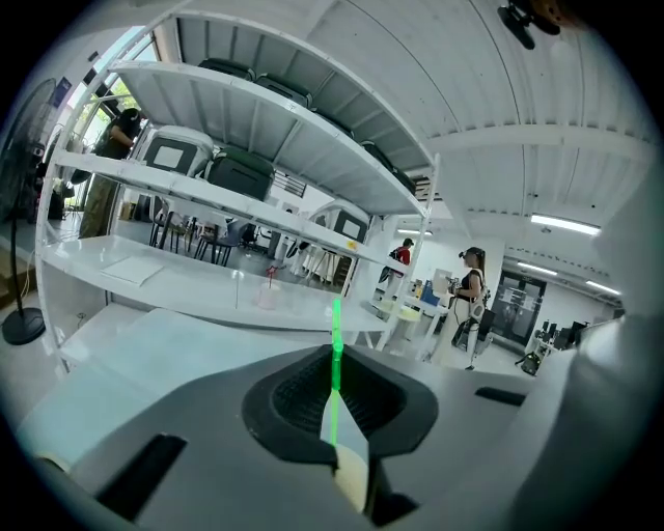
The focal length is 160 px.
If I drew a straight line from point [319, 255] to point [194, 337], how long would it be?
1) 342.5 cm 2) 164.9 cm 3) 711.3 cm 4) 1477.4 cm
1
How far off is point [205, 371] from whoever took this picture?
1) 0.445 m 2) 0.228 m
2
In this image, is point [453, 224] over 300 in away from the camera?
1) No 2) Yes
1
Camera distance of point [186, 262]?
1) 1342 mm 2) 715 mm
2
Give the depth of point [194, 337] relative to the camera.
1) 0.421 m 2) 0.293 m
2
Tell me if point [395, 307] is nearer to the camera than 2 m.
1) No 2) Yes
2
